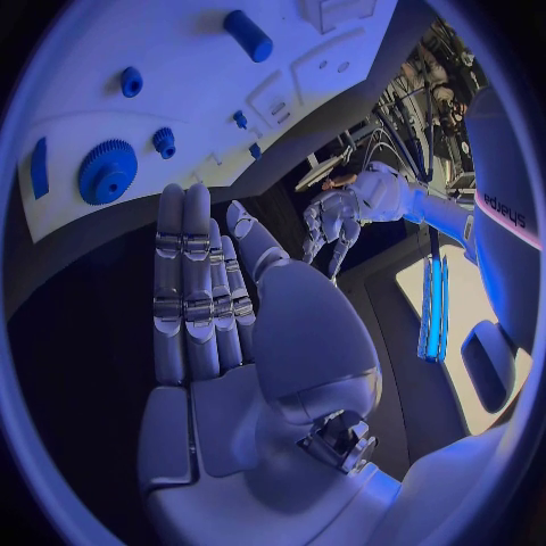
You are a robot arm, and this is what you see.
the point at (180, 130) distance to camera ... 122 millimeters
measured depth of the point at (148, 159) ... 121 millimeters
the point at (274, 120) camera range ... 206 millimeters
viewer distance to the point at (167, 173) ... 166 millimeters
